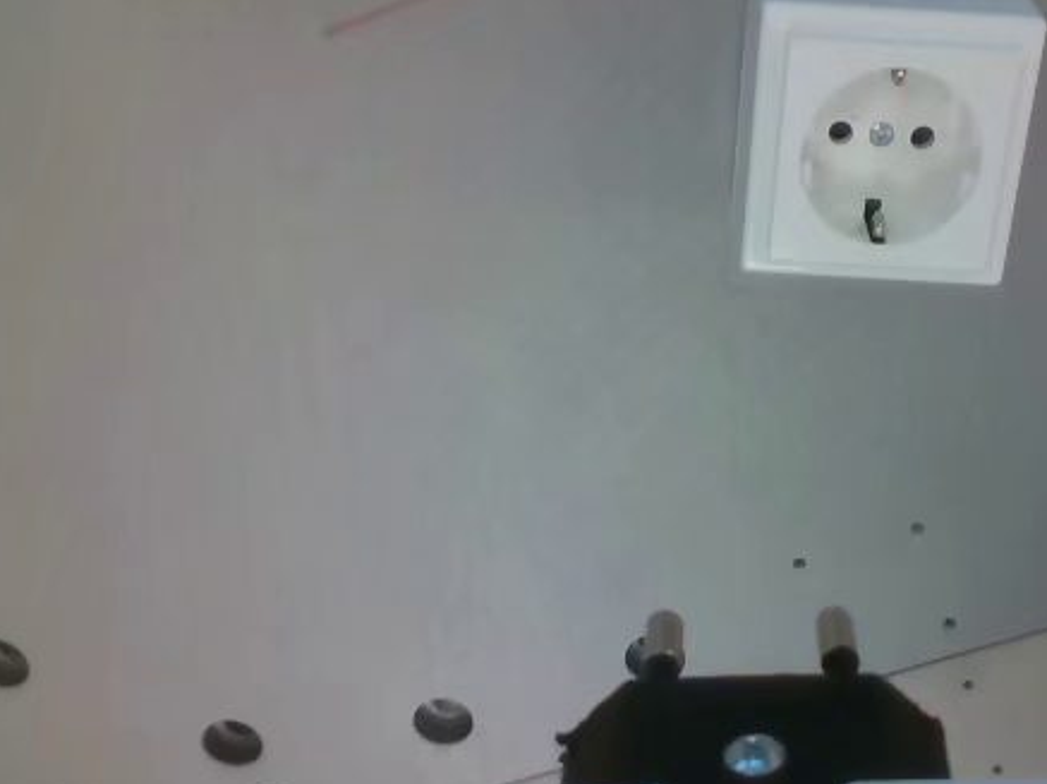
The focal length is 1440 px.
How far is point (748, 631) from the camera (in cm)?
43.9
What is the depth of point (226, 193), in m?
0.372
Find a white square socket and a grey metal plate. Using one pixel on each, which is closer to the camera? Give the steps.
White square socket: at (890, 77), depth ≈ 31.6 cm
Grey metal plate: at (372, 377), depth ≈ 39.7 cm
Compare the depths: 31.6 < 39.7
Closer to the camera: white square socket
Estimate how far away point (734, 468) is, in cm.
41.2
